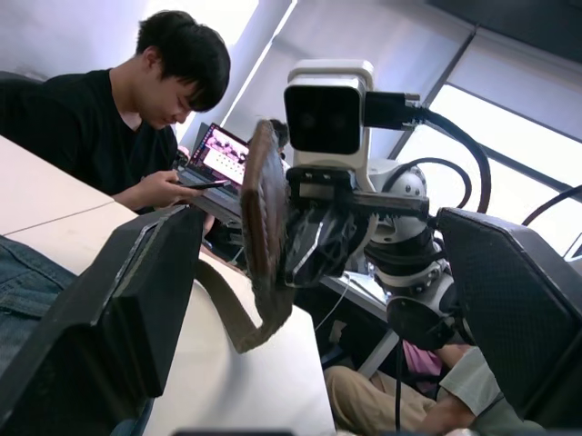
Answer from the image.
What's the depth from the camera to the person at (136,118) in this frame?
Close to 35 in.
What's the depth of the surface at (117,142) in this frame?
Close to 35 in.
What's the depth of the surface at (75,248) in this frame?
Close to 17 in.
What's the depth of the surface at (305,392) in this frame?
Close to 17 in.
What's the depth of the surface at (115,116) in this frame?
Close to 34 in.
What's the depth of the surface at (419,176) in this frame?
Close to 12 in.
